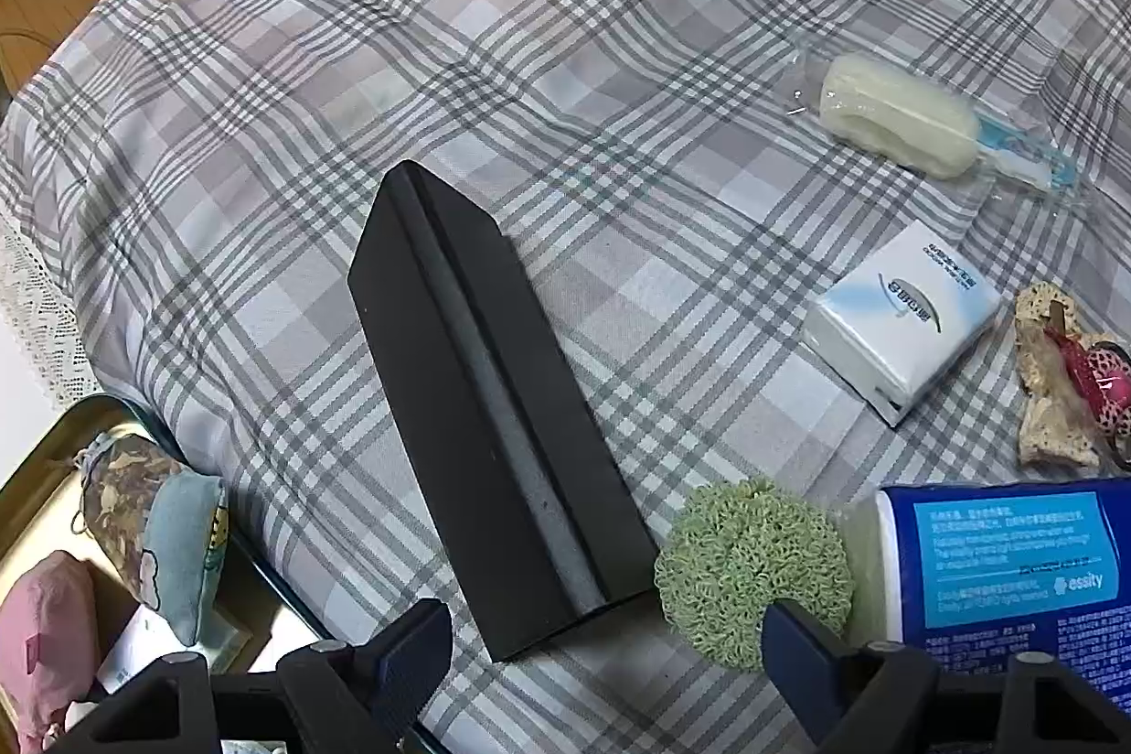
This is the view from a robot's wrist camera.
How wide does the hand have to open to take the long black foam block at <547, 540>?
1) 1.4 inches
2) 0.8 inches
3) 2.5 inches

3

Which is closest to the camera between the plaid cloth at <577, 36> and the long black foam block at <547, 540>?
1) the plaid cloth
2) the long black foam block

2

Please compute the straight-line distance between the green fuzzy ball at <744, 543> and the blue Tempo tissue pack at <1105, 576>.
1) 4.8 inches
2) 18.5 inches
3) 9.4 inches

1

